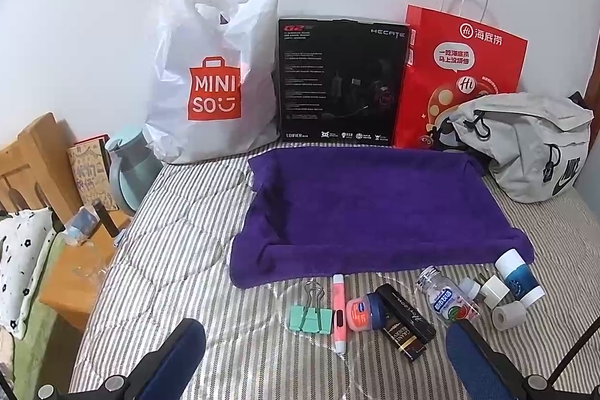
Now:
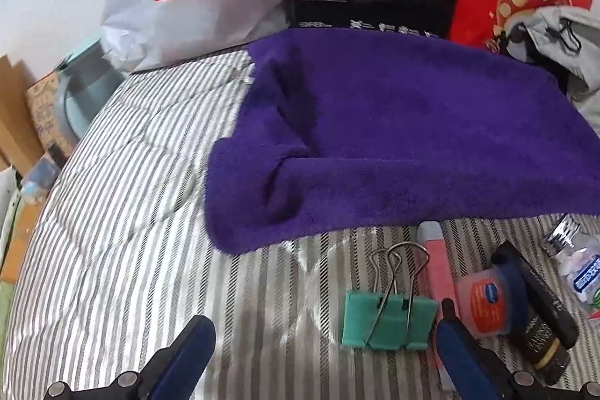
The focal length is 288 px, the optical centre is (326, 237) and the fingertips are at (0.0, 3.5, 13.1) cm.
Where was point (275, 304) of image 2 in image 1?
[261, 311]
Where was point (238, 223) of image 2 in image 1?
[245, 274]
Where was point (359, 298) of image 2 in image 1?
[297, 307]
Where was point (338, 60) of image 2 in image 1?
[307, 172]
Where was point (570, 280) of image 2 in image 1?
[432, 304]
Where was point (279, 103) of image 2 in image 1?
[266, 212]
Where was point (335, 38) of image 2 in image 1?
[305, 156]
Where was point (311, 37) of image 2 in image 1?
[290, 155]
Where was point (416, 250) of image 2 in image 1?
[330, 287]
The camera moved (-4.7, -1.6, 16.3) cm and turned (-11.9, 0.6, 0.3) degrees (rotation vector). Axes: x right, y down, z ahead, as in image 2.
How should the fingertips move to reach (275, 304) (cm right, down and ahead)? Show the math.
Same point in image 1: (261, 311)
Lens distortion: too large to triangulate
Depth by eye ≈ 13.7 cm
Right of the camera = (x - centre x) * depth / focal length = (275 - 326) * 13.7 / 288 = -2.4 cm
Down from the camera = (y - centre y) * depth / focal length = (304 - 237) * 13.7 / 288 = 3.2 cm
From the fingertips = (right, down, depth) - fingertips = (-2.4, 3.2, 13.7) - (0.0, 3.5, 13.1) = (-2.4, -0.3, 0.6) cm
Between the fingers? maybe
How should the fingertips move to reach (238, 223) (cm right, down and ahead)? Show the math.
Same point in image 1: (245, 274)
Lens distortion: small
Without the rotation = (245, 274) rotated by (11.9, -0.6, -0.3) degrees = (242, 214)
Parallax in y = 214 - 223 = -9 px, too small to triangulate
Depth by eye ≈ 13.6 cm
Right of the camera = (x - centre x) * depth / focal length = (238 - 326) * 13.6 / 288 = -4.2 cm
Down from the camera = (y - centre y) * depth / focal length = (223 - 237) * 13.6 / 288 = -0.7 cm
From the fingertips = (right, down, depth) - fingertips = (-4.2, -0.7, 13.6) - (0.0, 3.5, 13.1) = (-4.2, -4.2, 0.5) cm
Between the fingers? no
